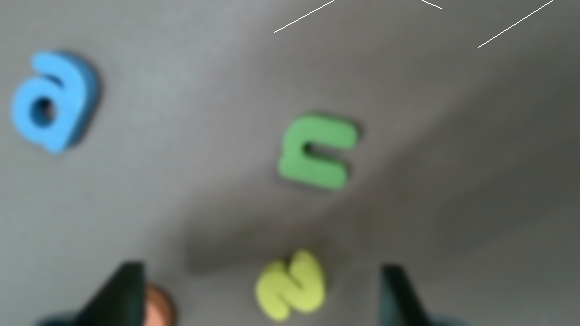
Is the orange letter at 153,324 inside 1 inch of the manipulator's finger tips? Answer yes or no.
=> no
